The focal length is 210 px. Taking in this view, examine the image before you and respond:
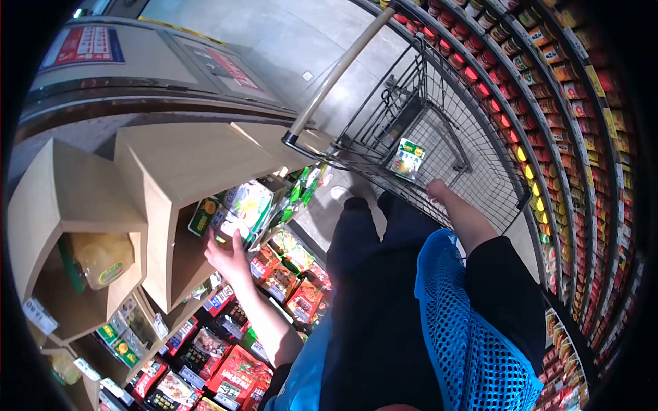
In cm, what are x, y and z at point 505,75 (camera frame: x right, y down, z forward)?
(75.2, -56.9, 48.9)

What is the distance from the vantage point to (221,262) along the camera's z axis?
0.388 meters

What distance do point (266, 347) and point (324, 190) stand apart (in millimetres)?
1138

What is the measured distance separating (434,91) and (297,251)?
1386mm

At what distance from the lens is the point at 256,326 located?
15.07 inches

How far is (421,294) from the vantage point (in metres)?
0.255

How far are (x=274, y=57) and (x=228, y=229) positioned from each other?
4.407 ft

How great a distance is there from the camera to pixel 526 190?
507 mm

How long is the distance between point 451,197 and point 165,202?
2.044ft

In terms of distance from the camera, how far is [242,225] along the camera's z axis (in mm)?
458

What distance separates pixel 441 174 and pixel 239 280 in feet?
2.818

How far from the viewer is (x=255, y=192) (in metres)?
0.419

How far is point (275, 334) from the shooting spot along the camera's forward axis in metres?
0.376

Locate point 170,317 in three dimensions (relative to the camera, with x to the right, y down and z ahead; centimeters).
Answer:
(-49.2, 33.9, 46.3)

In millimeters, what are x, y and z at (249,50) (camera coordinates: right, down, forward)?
(-620, -1286, 1239)

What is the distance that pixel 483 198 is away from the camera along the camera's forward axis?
75.2cm

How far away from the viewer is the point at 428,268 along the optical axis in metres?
0.317
